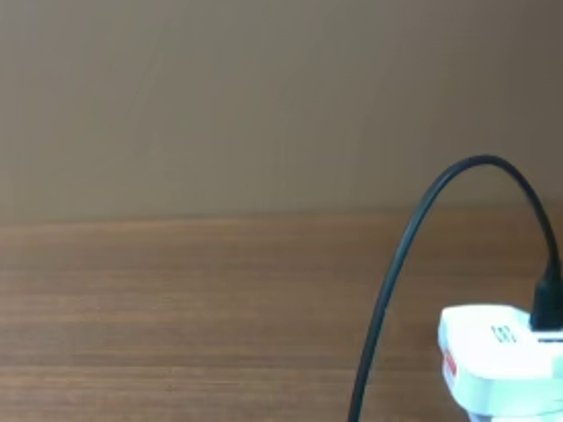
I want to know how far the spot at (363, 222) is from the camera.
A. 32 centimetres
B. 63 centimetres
B

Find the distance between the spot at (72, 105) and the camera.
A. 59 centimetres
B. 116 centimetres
A

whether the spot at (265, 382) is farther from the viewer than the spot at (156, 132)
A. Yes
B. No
B

